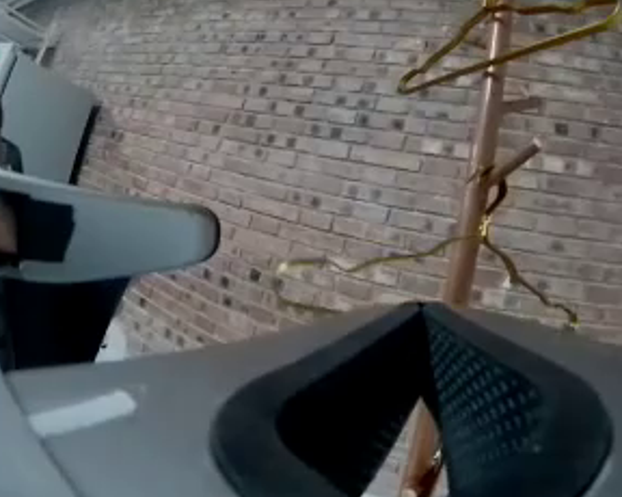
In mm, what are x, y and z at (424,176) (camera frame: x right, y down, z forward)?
(323, -202, 894)

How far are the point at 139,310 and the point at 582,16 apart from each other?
79.94 inches

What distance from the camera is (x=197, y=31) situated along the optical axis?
1355mm

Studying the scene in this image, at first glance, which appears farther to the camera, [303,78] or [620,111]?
[303,78]

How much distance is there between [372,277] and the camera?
977 millimetres

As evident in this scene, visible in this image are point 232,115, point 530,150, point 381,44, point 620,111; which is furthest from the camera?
point 232,115

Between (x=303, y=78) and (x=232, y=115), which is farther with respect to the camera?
(x=232, y=115)

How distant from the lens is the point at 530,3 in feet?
2.284

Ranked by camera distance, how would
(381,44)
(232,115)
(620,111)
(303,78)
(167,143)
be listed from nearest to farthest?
(620,111)
(381,44)
(303,78)
(232,115)
(167,143)

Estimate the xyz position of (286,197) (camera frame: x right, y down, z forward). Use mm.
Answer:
(-85, -163, 1106)

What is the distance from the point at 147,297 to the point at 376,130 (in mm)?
1133

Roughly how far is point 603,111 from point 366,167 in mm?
764

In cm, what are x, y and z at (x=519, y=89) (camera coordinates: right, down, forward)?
(60.4, -45.2, 74.5)

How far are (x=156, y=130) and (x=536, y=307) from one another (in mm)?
1599

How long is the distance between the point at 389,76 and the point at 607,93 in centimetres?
71.6

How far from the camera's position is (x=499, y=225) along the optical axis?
80.1 centimetres

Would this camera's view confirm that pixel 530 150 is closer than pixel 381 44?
Yes

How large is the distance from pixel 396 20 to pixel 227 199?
2.892 feet

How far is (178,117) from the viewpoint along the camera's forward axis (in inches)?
53.57

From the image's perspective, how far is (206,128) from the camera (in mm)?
1279

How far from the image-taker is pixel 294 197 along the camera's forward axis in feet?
3.579

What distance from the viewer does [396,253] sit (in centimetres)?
94.2

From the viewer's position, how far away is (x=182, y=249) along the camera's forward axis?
0.149m
